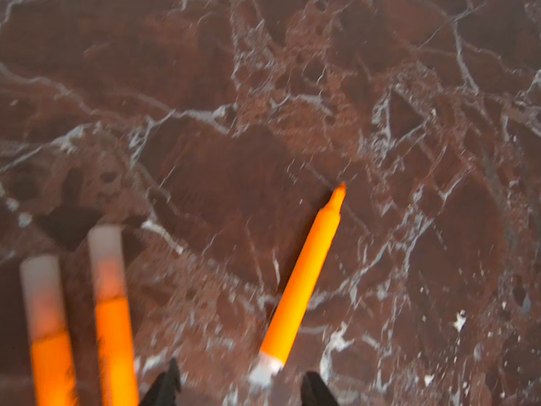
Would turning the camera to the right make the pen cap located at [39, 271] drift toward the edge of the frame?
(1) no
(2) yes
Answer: 2
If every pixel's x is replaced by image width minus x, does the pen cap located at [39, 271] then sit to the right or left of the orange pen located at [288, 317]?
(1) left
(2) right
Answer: 2
